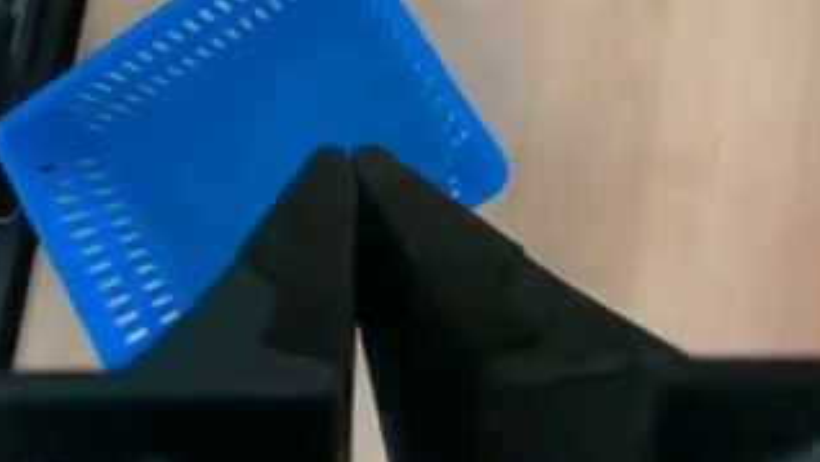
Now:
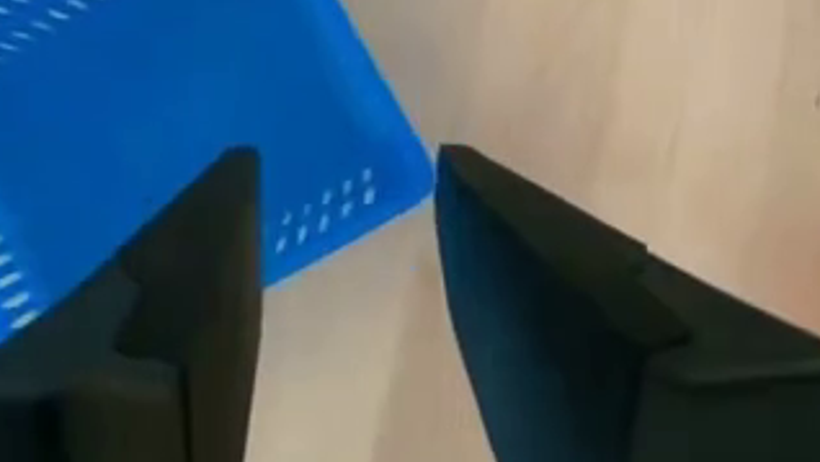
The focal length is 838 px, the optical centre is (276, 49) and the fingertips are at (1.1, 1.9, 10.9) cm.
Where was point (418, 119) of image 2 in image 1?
[494, 128]
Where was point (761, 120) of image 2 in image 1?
[791, 126]
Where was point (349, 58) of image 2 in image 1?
[434, 83]
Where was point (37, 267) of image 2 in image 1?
[177, 272]
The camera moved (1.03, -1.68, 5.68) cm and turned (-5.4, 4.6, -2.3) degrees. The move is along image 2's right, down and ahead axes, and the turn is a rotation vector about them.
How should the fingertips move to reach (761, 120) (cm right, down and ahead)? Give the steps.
In image 1: (791, 126)
Lens distortion: small
With the camera's turn undone = (791, 126) rotated by (5.4, -4.6, 2.3) degrees = (698, 63)
Shift in x = 698 − 761 = -63 px
Pixels from centre = 698 − 276 = 422 px
Depth = (focal length × move right − pixels from centre × move ahead) / shift = (838 × 1.03 − 422 × 5.68) / (-63) = (863.14 − 2396.96) / (-63) = -1533.82 / (-63) = 24.3 cm
Right of the camera ≈ 14.2 cm
Down from the camera ≈ 2.1 cm
From the fingertips = (right, down, depth) − fingertips = (14.2, 2.1, 24.3) − (1.1, 1.9, 10.9) = (13.1, 0.2, 13.4) cm
Between the fingers? no
